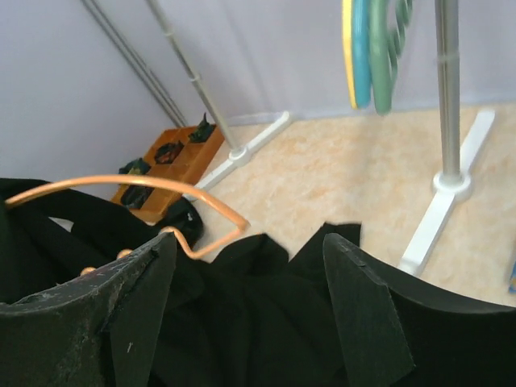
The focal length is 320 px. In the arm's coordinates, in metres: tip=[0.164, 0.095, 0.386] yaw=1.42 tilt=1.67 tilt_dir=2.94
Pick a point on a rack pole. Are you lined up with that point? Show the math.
Rack pole: pixel (450, 76)
Where the gripper would land, going straight down: below the image
Gap right in the image ≈ 0.206 m
Gap up in the image ≈ 0.283 m
Image right, in the arm's axes = (cos(yaw), sin(yaw)) = (cos(1.42), sin(1.42)) = (0.150, 0.989)
Image up, in the arm's axes = (-sin(yaw), cos(yaw)) = (-0.989, 0.150)
Move = gap right × image right + gap up × image up = 0.206 × (0.150, 0.989) + 0.283 × (-0.989, 0.150) = (-0.249, 0.246) m
New position = tip + move = (0.164, 0.095) + (-0.249, 0.246) = (-0.085, 0.341) m
Length of the move = √((-0.249)² + 0.246²) = 0.350 m
Lined up (within 0.02 m)? 0.350 ≥ 0.02, so no
